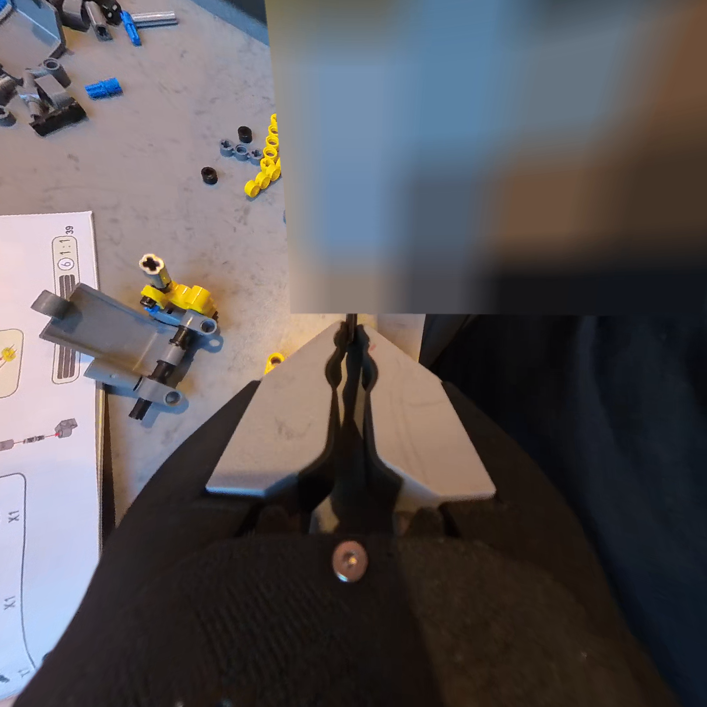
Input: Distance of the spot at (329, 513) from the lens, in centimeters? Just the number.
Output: 13
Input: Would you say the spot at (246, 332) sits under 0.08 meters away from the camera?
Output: No.
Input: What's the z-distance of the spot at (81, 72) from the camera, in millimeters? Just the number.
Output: 156
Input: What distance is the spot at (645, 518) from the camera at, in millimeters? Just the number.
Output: 127
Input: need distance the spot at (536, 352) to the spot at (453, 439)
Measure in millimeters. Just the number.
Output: 145
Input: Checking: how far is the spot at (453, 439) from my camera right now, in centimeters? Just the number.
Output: 8
